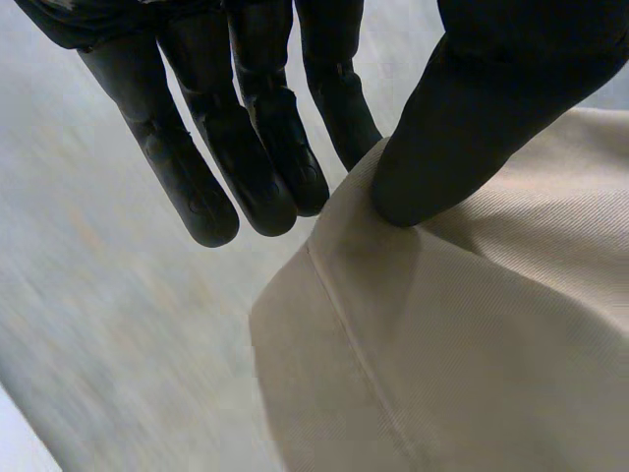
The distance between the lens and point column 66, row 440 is 60.6 centimeters.
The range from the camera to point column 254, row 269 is 68.7 centimeters.
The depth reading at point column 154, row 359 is 64.1 centimeters.
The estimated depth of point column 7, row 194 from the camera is 61.4 centimeters.
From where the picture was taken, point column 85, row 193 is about 63.8 centimeters away.
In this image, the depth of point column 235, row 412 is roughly 65.6 centimeters.
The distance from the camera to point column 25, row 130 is 62.6 centimeters.
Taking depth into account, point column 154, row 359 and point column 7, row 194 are 35.6 centimeters apart.
